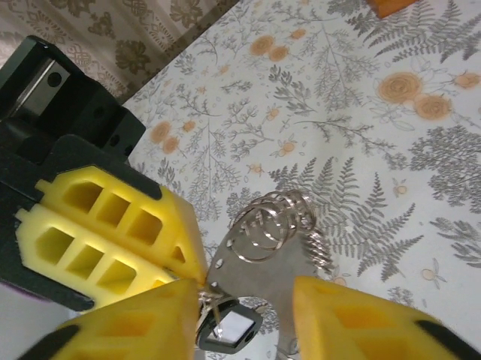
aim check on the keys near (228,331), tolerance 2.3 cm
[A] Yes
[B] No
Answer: B
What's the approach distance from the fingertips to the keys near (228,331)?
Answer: 1.1 cm
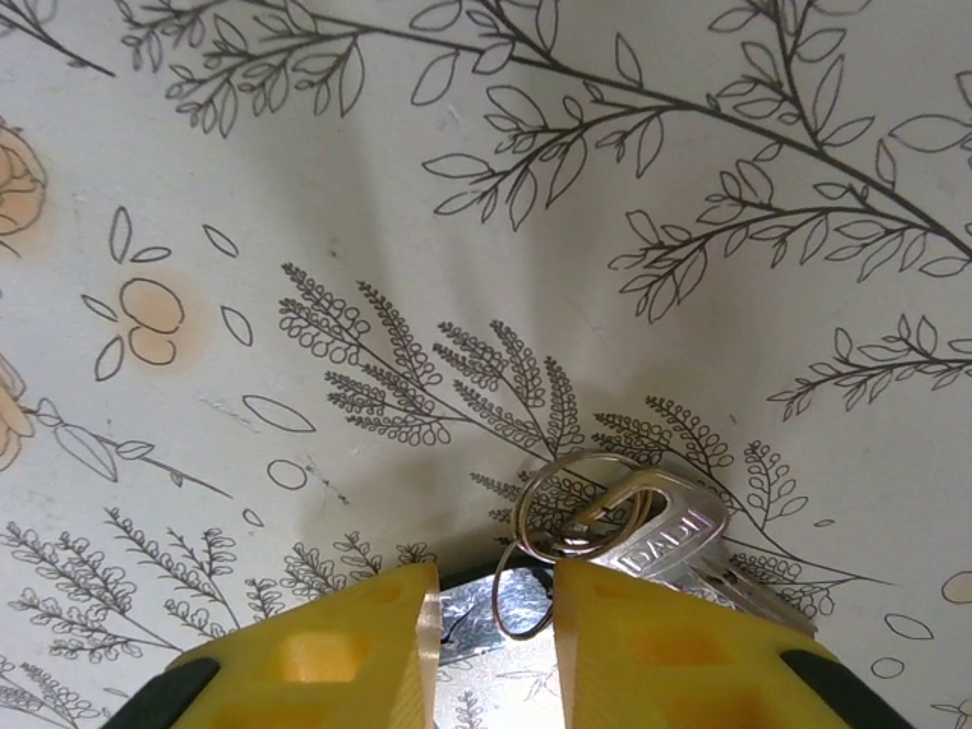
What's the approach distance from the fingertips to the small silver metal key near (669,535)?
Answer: 0.7 cm
